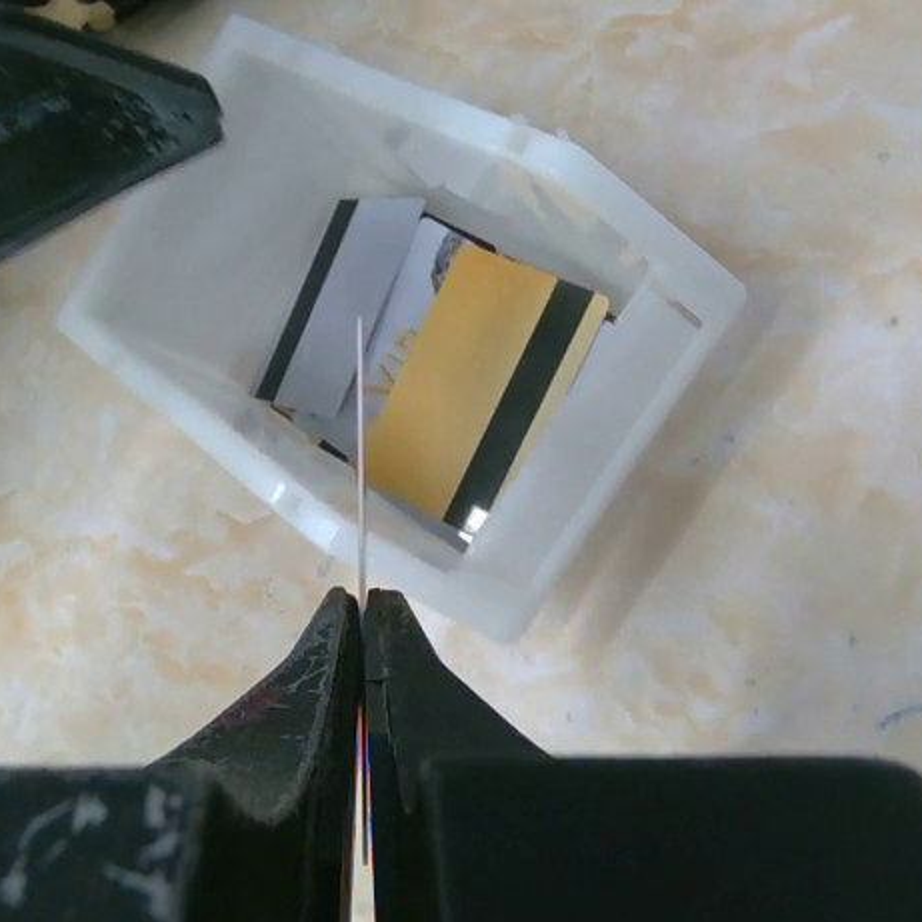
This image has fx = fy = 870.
Q1. Quick sanity check: is the gold credit card at (507, 335) closer than 6.3 cm to the end effector tips? (Y/N)
A1. N.

